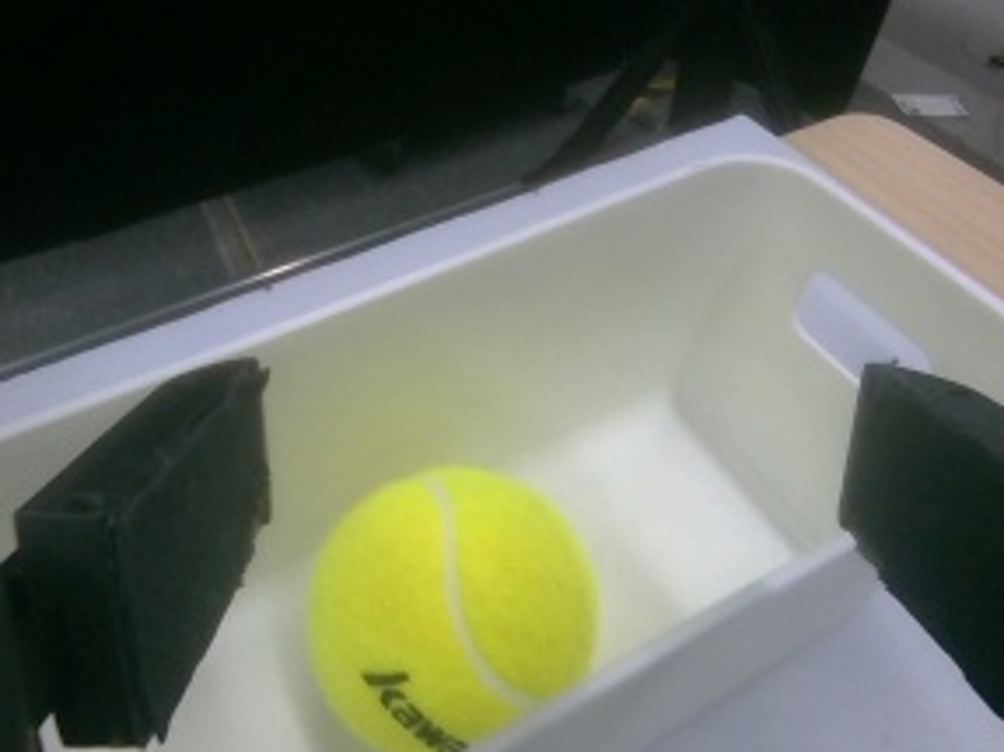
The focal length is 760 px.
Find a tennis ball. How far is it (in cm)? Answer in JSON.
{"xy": [453, 620], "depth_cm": 15.2}
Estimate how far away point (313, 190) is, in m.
1.381
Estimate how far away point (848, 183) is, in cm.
38.6
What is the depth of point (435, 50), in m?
1.159
